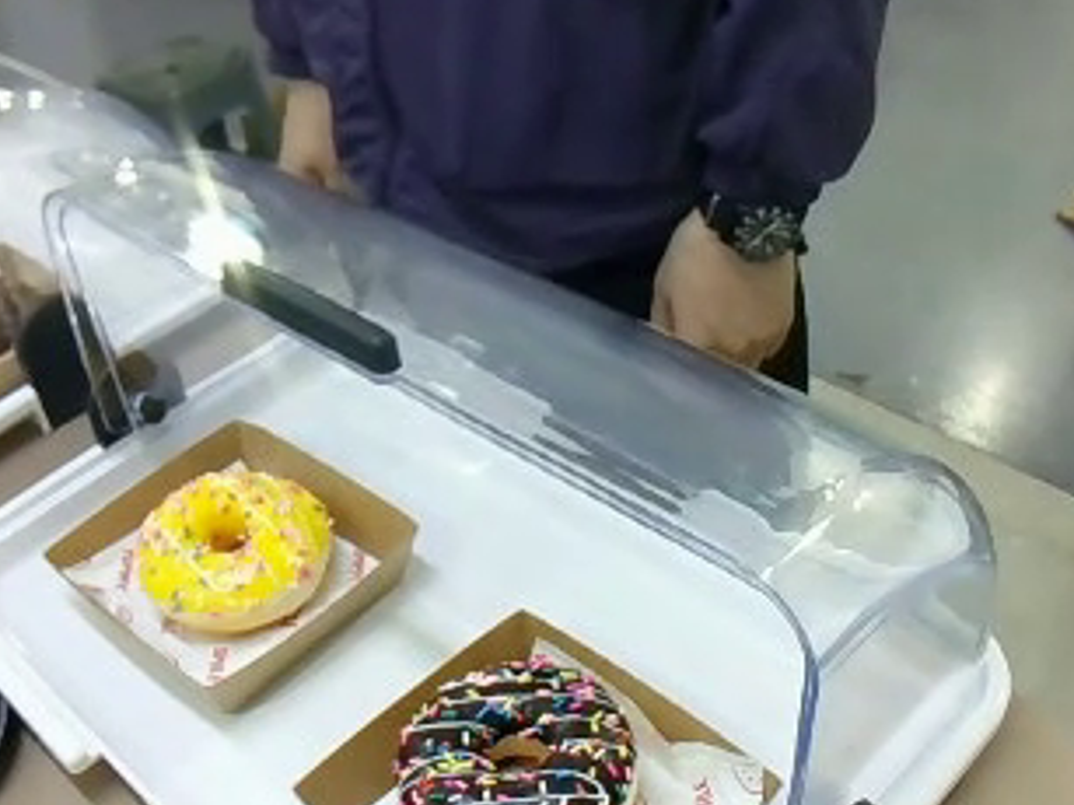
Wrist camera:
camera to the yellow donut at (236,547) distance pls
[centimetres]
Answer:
Roughly 60.4 cm.
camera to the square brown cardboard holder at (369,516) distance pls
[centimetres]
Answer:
Roughly 60.4 cm.
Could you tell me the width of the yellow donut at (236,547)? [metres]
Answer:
That'd be about 0.094 m.
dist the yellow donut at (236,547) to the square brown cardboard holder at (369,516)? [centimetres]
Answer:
They're about 6.7 cm apart.
